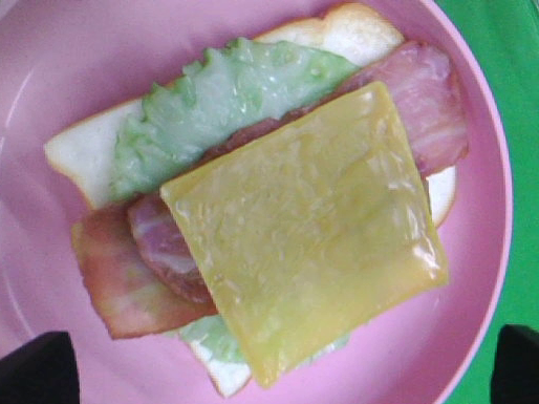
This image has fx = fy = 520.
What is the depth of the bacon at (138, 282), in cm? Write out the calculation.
Real size ≈ 4.5 cm
Opposite edges: (95, 211), (168, 330)
Apparent size = √((168 - 95)² + (330 - 211)²) = 140 px
Distance from the camera = focal length × real size / apparent size = 520 × 4.5 / 140 = 16.7 cm
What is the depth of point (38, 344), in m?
0.107
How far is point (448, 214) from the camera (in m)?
0.212
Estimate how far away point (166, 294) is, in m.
0.169
